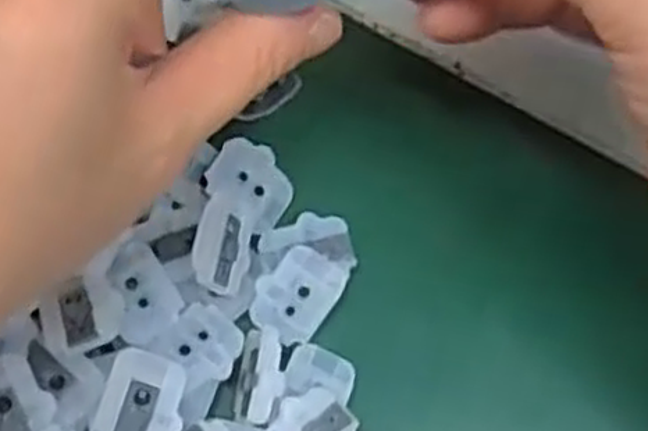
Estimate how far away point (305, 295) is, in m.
0.222
